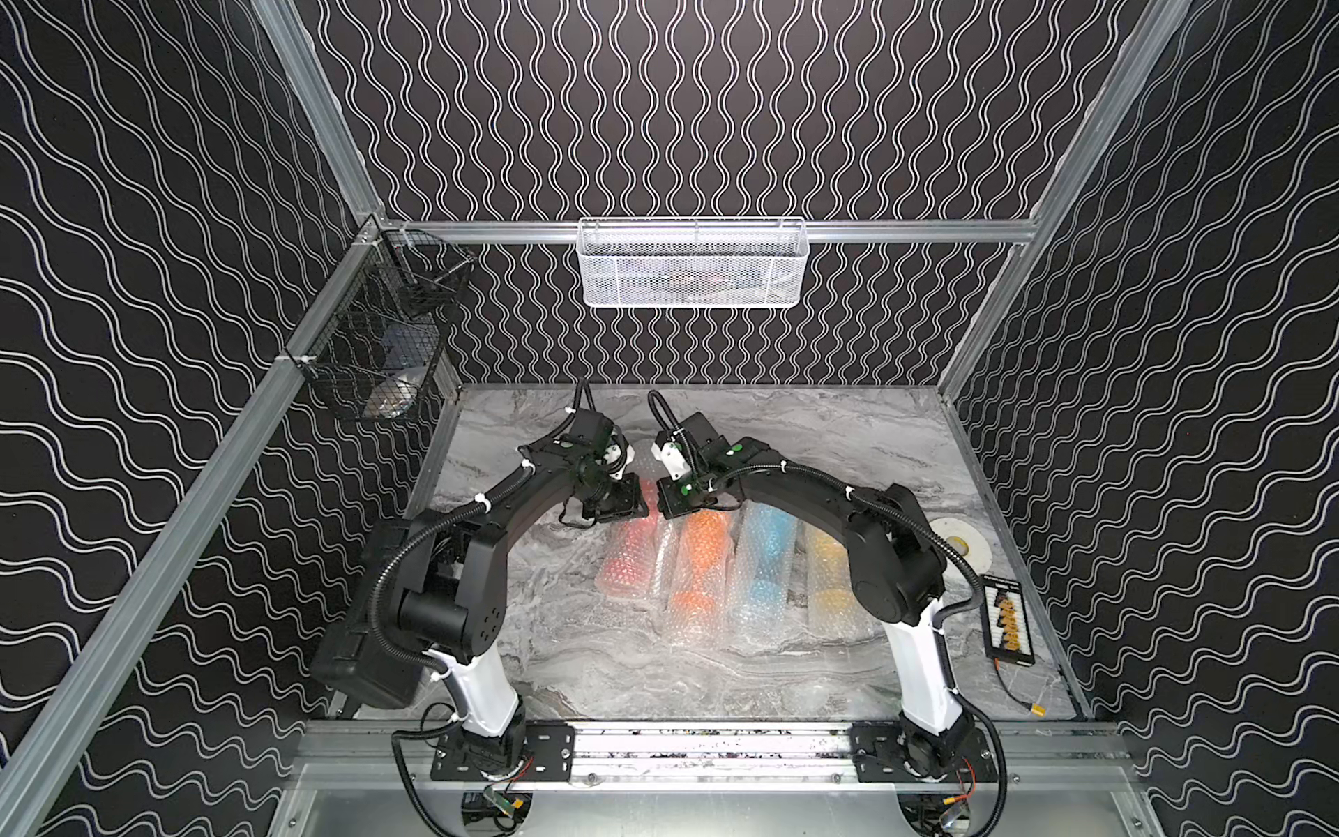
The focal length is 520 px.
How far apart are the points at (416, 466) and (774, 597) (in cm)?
80.7
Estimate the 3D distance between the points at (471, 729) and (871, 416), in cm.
97.3
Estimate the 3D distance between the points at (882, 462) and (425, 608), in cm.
91.7
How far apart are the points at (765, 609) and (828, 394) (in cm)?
59.2
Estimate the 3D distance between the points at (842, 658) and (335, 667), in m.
0.734
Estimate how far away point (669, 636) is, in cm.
86.2
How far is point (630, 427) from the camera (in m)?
1.155
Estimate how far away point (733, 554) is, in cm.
90.4
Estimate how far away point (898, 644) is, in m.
0.605
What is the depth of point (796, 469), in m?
0.650
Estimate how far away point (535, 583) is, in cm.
93.0
